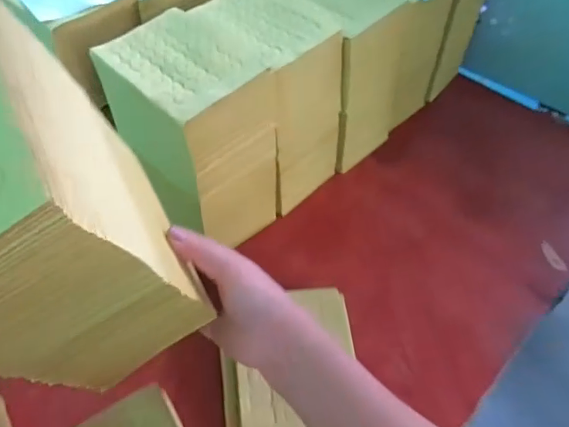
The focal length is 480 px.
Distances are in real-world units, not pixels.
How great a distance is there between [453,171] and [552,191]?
14.6 cm

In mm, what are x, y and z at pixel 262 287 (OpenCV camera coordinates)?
(-16, 54, 359)

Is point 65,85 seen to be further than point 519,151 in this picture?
No

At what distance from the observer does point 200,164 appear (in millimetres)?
491

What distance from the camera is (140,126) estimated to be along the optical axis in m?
0.485

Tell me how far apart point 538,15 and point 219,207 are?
651 mm

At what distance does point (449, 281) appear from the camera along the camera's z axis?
0.614 metres

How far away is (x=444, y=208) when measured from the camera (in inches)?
27.12

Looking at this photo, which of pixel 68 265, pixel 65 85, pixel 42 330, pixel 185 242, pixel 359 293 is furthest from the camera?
pixel 359 293

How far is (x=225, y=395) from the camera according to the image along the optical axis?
0.480 m

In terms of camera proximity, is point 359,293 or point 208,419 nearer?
point 208,419

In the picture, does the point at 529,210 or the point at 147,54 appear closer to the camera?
the point at 147,54

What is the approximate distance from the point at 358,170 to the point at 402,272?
0.534ft

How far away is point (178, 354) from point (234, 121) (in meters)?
0.253

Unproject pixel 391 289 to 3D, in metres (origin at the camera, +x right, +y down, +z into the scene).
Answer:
(0.126, 0.090, 0.588)

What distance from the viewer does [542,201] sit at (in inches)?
28.13

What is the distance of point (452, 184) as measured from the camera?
2.318 feet

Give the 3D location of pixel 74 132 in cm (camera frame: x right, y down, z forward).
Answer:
(-14.6, -5.6, 32.4)

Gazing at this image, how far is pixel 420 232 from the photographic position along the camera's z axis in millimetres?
666

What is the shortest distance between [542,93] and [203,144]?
70.2cm

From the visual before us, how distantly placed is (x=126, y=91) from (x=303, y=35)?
20.6 centimetres

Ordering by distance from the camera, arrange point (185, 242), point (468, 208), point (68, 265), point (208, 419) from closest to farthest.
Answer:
point (68, 265), point (185, 242), point (208, 419), point (468, 208)

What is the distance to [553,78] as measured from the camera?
86.3 cm
